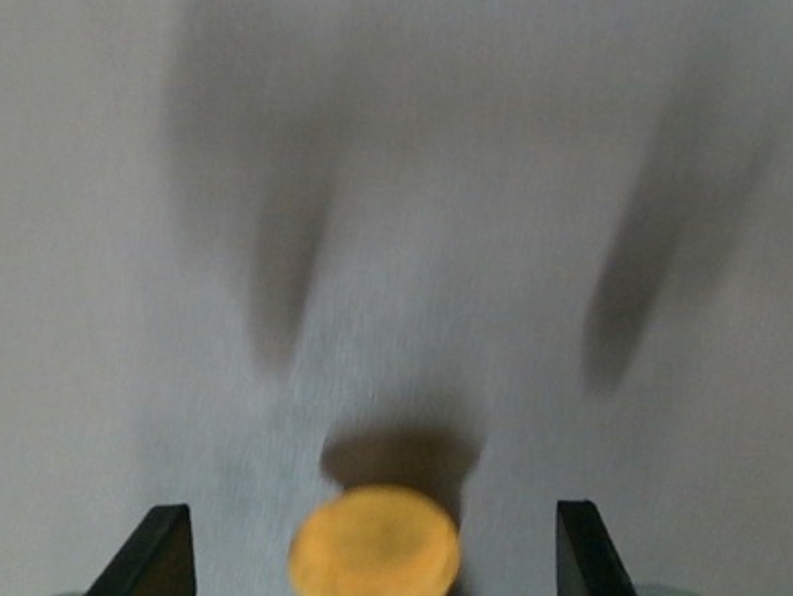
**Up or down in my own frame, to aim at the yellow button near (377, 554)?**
down

